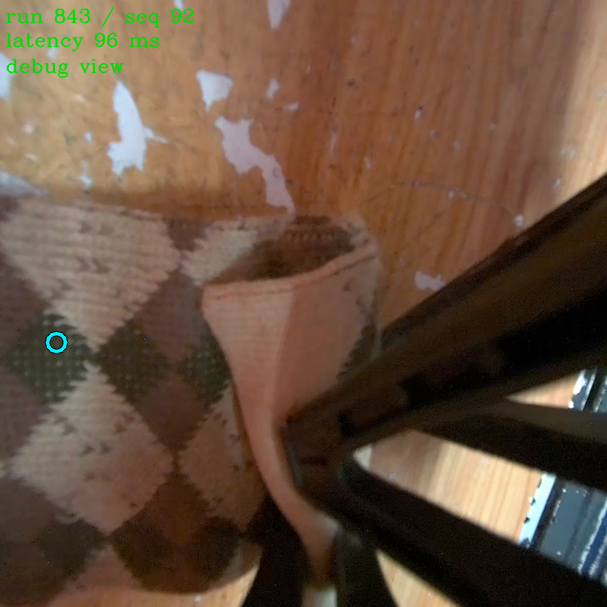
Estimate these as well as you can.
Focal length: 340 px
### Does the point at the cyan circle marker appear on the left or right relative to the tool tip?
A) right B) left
B

